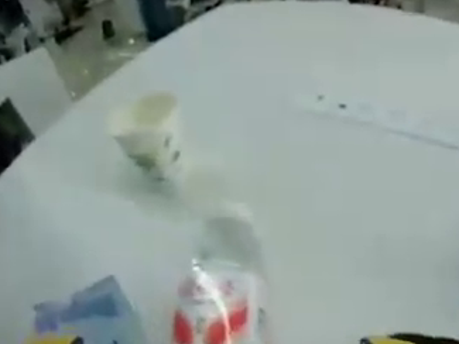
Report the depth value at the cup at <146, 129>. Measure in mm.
244 millimetres
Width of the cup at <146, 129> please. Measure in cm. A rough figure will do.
6 centimetres
